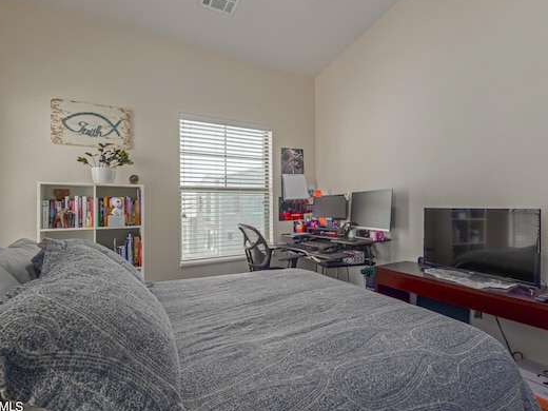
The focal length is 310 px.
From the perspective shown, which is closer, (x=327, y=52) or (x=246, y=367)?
(x=246, y=367)

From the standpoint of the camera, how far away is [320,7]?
3.03m

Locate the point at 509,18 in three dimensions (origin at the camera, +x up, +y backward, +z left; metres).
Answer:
(1.35, -2.15, -1.69)

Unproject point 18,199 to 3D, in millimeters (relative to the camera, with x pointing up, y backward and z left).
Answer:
(52, -2738, 2162)

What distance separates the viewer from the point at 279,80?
4035 mm

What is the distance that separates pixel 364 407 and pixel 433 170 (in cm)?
241

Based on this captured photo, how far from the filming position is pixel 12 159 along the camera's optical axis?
2.72 m

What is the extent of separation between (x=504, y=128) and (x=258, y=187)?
2.59 meters

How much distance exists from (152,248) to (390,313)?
2.62m

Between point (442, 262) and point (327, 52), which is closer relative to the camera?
point (442, 262)

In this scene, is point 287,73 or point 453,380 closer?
point 453,380

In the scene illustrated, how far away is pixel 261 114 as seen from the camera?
3.91 metres

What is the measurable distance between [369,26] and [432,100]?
1279mm

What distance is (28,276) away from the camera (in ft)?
3.80

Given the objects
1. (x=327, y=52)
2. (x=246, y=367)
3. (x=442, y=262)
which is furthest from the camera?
(x=327, y=52)

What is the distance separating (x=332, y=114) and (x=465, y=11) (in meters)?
1.80

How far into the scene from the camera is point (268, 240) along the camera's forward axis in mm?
4005

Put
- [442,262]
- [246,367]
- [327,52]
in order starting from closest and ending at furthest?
[246,367] → [442,262] → [327,52]

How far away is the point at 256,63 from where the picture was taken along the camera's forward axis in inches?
151

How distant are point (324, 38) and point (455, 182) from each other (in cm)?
218

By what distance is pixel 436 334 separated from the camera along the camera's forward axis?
1.11m

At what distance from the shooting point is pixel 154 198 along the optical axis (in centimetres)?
327

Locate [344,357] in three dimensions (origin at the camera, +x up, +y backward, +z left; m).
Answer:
(-0.46, -0.95, -0.22)
